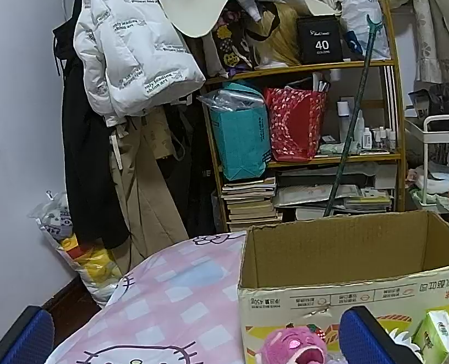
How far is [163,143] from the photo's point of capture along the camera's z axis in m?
1.208

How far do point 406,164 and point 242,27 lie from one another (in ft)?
2.435

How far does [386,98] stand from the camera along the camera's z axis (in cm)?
121.3

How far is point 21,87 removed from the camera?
107.5 cm

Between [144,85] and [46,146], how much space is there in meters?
0.588

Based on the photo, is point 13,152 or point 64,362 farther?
point 13,152

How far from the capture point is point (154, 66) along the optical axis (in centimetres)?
83.7

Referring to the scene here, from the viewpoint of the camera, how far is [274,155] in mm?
1185

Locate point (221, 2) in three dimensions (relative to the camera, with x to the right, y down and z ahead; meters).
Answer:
(-0.001, -0.536, 0.911)

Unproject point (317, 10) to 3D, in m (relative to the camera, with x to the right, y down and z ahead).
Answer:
(0.337, -0.616, 1.070)

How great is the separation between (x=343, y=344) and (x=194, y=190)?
125.0 cm

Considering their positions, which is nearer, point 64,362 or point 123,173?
point 64,362

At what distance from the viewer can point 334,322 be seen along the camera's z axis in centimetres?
27.7

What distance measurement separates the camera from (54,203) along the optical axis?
1127 millimetres

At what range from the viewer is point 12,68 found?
40.65 inches

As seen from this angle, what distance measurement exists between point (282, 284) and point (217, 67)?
2.894ft

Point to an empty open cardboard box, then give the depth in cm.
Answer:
(358, 271), 41.1 cm

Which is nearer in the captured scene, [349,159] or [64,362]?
[64,362]

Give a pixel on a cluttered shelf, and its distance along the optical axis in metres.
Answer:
[312,117], 1.113 metres

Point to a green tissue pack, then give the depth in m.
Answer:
(441,339), 0.225 m
